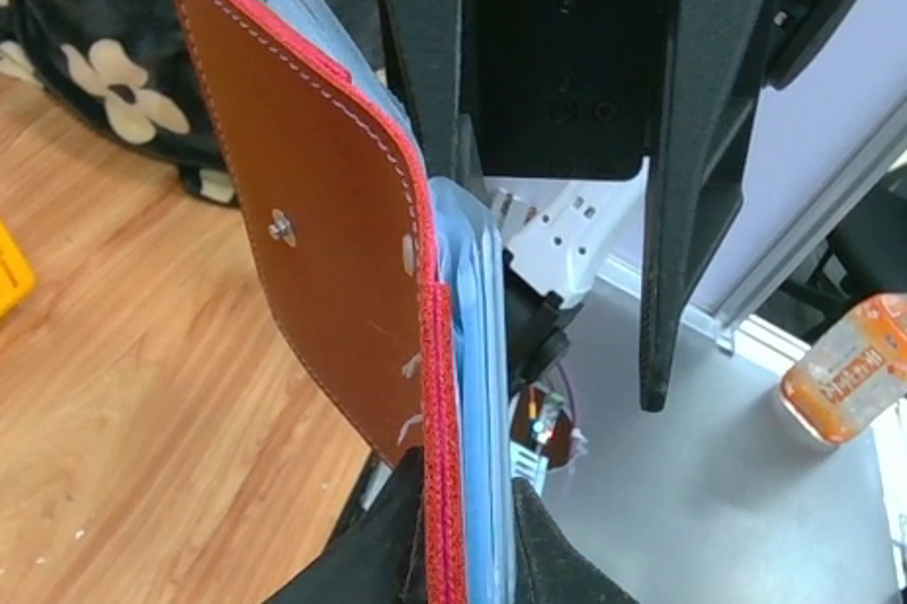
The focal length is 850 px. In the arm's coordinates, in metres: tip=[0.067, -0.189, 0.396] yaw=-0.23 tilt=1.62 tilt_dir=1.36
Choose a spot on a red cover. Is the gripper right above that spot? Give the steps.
Red cover: pixel (317, 151)
Where the gripper would land: below the picture
Offset right in the picture ≈ -0.042 m
Offset up in the picture ≈ 0.023 m
Picture right, in the arm's axes = (cos(yaw), sin(yaw)) = (cos(-0.23), sin(-0.23)) = (0.974, -0.228)
Picture up, in the arm's axes = (-sin(yaw), cos(yaw)) = (0.228, 0.974)
Move = offset right · picture right + offset up · picture up = -0.042 · (0.974, -0.228) + 0.023 · (0.228, 0.974) = (-0.036, 0.032) m
New position = tip + move = (0.067, -0.189) + (-0.036, 0.032) = (0.031, -0.157) m
Length of the move = √((-0.036)² + 0.032²) = 0.048 m
Lined up (within 0.02 m)? 0.048 ≥ 0.02, so no
